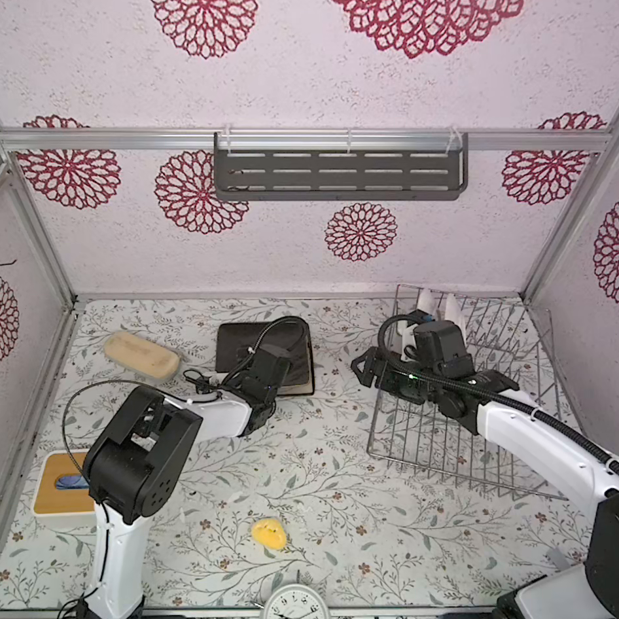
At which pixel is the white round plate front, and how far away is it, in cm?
(426, 298), 100.8 cm
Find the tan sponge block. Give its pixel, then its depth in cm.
(129, 351), 107.6 cm
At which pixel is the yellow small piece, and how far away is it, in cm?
(269, 532), 84.0 cm
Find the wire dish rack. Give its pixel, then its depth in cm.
(519, 341), 115.0 cm
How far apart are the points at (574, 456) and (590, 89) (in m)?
0.75
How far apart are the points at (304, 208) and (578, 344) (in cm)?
69.3
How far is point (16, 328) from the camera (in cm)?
104.7
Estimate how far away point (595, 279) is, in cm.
104.3
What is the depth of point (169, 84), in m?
0.87
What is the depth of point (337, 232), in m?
1.15
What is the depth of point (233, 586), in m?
0.81
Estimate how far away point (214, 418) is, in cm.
64.8
